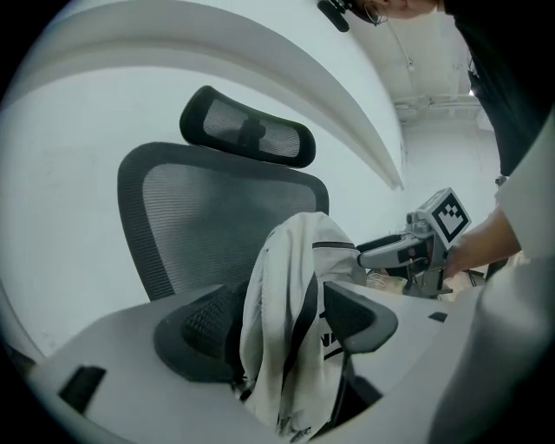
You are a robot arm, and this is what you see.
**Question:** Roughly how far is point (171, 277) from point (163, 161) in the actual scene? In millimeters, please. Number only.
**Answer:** 200

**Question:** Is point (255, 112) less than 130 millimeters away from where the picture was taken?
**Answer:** no

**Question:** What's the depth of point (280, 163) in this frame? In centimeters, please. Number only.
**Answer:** 34.1

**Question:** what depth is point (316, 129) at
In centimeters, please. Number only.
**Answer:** 52.2

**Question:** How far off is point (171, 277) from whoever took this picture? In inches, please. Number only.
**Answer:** 7.2

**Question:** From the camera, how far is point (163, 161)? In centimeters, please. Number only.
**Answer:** 17.0

